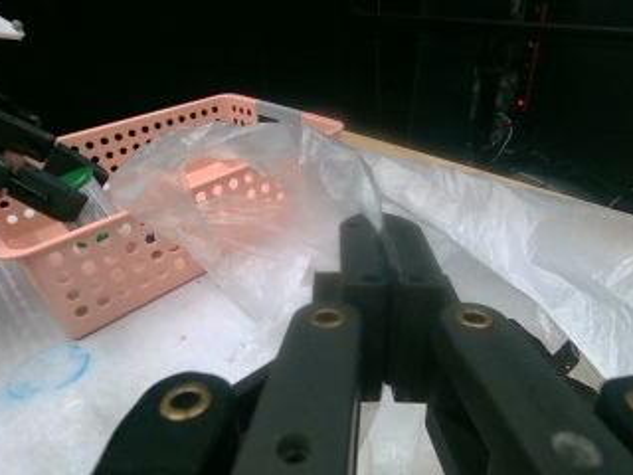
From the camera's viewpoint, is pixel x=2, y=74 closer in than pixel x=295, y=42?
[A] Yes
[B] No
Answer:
A
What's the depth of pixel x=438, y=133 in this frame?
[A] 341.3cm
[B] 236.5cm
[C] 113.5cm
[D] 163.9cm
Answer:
D
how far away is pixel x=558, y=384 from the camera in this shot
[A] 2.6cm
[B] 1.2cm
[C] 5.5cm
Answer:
C
